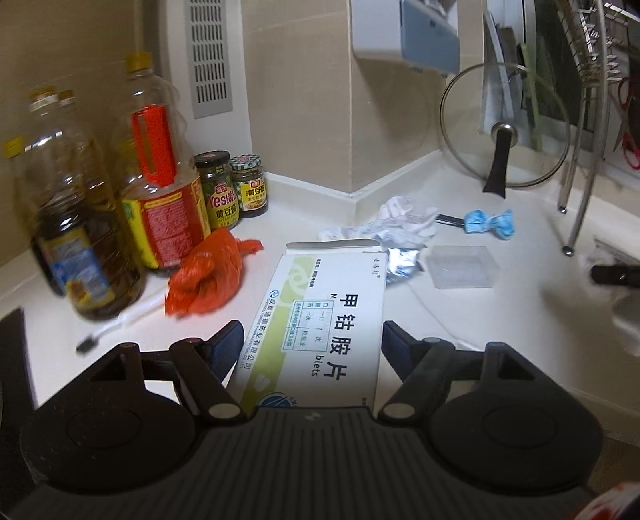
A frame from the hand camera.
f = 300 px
(1) Range to the spot at column 507, row 300? I need it in inches. Leave out the unit.
Solution: 12.4
(2) Range to the spot at column 209, row 27? I need it in inches. Leave out the unit.
Solution: 14.6
(3) Range to the spot at column 115, row 313? I need it in inches. Leave out the unit.
Solution: 12.0
(4) Range to the spot at column 328, row 79? I need it in inches. Leave out the unit.
Solution: 14.6
(5) Range to the spot at column 526, row 122? I need it in inches. Leave out the unit.
Solution: 22.8
(6) Range to the spot at column 244, row 291? I need it in inches. Leave out the unit.
Solution: 13.9
(7) The spot at column 457, row 267 — depth? I need it in inches. Leave out the unit.
Solution: 14.8
(8) how far is the spot at column 526, row 122 from the spot at column 507, row 300 in real life
I need it in inches. Leave out the unit.
Solution: 22.7
